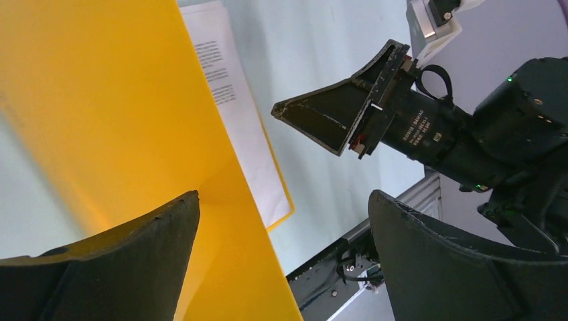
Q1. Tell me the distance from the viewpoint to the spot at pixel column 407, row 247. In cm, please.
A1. Close to 10.1 cm.

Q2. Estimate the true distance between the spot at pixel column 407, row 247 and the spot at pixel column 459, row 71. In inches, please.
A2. It's about 26.1 in.

